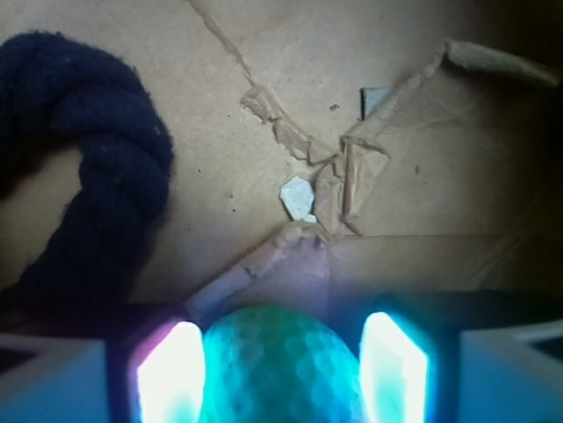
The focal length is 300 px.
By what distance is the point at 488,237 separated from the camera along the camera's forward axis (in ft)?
0.265

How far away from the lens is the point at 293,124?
72 millimetres

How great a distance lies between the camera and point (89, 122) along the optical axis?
0.056 m

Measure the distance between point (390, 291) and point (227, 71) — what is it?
0.224 ft

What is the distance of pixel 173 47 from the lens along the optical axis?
0.065 metres

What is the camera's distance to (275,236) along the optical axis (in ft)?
0.234

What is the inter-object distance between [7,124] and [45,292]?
3.7cm

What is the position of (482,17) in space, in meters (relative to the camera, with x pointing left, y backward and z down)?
(-0.057, -0.079, -0.055)

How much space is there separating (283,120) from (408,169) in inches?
1.35

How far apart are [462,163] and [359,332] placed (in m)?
0.052

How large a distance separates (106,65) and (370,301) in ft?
0.273

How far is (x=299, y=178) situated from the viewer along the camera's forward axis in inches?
2.83

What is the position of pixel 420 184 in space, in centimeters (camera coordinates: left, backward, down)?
(-3.6, -7.7, -0.7)

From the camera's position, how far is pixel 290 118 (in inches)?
2.82

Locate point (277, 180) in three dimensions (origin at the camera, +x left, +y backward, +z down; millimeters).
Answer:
(1, -72, -7)

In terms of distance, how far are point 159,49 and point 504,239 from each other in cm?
10.2

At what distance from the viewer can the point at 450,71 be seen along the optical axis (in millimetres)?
70

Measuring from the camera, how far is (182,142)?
6.7 cm
